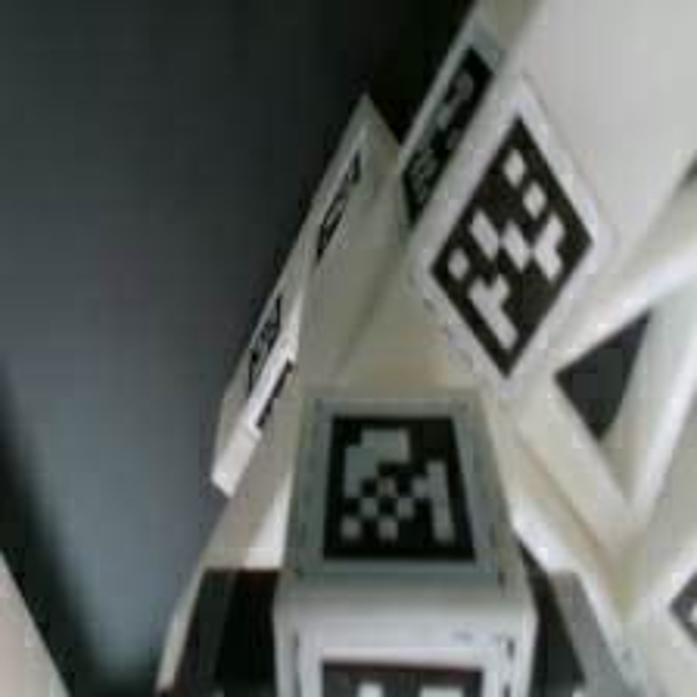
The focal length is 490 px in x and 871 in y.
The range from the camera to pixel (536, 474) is 11.9 cm.
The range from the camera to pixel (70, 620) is 28.2 cm.
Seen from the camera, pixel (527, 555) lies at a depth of 11.5 cm.
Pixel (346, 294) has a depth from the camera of 11.8 cm.
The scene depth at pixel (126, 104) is 20.6 cm.
